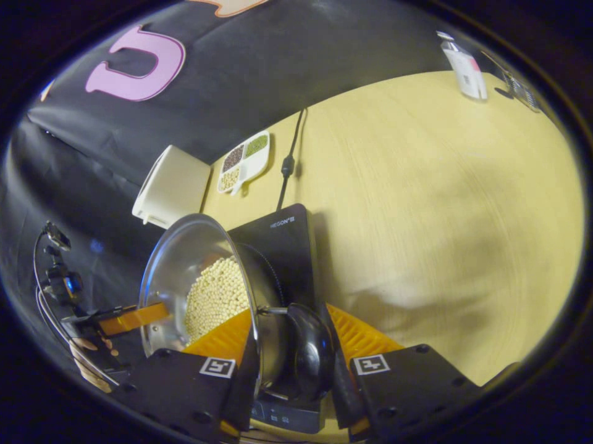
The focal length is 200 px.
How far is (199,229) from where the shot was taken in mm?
225

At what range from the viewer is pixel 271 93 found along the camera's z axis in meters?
0.357

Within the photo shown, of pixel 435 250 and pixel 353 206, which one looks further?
pixel 353 206

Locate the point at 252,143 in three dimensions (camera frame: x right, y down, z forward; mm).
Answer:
(-88, -185, 372)

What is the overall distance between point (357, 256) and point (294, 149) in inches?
8.56

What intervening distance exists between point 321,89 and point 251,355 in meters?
0.500

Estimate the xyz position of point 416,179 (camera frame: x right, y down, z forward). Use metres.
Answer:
(0.120, -0.048, 0.168)

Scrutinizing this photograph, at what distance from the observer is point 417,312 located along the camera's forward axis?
124 millimetres

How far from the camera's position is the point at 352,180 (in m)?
0.211

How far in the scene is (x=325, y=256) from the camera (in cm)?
19.8

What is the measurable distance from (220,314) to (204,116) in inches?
19.34

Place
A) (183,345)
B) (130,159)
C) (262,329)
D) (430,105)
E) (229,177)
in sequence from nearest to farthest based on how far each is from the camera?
(262,329)
(430,105)
(183,345)
(229,177)
(130,159)

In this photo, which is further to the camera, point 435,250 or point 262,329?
point 435,250

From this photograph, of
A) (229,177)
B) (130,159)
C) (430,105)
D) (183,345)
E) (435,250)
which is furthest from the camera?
(130,159)

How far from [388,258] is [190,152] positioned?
60.4cm

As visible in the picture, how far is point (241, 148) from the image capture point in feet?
1.289

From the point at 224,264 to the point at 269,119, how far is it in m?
0.402

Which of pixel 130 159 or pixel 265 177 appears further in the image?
pixel 130 159

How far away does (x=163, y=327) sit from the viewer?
0.767ft

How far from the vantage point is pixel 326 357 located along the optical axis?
8.0 cm

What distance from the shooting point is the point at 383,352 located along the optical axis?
7.1 cm

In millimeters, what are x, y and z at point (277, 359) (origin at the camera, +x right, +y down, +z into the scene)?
(-12, 104, 102)

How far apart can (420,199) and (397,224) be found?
0.037m
